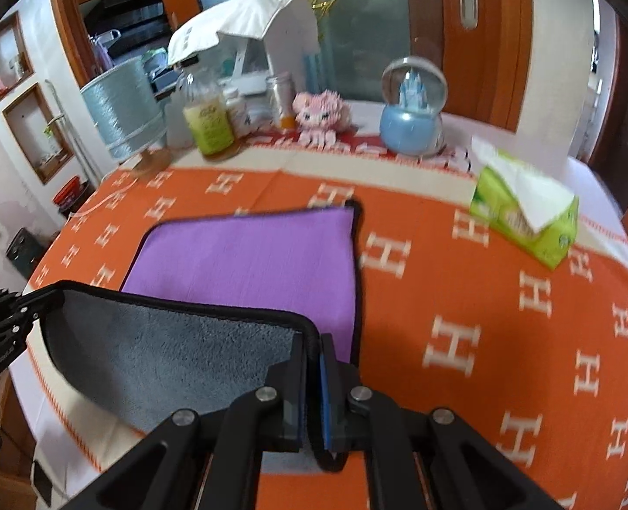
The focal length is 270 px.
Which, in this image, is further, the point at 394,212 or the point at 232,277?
the point at 394,212

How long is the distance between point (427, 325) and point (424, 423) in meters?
0.159

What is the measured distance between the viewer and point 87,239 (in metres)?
0.373

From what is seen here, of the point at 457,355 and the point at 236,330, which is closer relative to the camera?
the point at 236,330

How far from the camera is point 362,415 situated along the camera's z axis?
0.230 ft

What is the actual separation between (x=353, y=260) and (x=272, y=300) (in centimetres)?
8.5

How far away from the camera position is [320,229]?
0.285 metres

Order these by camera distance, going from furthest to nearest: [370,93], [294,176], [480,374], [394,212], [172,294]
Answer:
1. [370,93]
2. [294,176]
3. [394,212]
4. [172,294]
5. [480,374]

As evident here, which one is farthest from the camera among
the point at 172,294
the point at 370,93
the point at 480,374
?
the point at 370,93

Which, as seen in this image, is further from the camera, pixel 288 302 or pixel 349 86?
pixel 349 86

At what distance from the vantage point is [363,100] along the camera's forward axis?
61.5 cm

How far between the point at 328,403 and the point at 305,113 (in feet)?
1.407

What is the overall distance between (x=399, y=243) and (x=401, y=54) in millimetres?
514

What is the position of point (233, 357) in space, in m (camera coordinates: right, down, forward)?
(-0.044, 0.055, 0.133)

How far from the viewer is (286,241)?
0.282 m

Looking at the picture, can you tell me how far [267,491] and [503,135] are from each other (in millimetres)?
680

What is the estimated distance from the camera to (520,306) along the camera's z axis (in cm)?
20.3

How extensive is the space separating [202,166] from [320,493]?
19.51 inches

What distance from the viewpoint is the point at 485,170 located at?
235mm

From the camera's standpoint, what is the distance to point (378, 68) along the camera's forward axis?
52.6cm

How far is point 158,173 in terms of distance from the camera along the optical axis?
46.0 cm

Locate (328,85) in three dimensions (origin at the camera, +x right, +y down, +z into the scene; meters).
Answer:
(0.040, -0.460, 0.618)

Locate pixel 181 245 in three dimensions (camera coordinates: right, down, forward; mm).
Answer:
(-165, -14, 304)
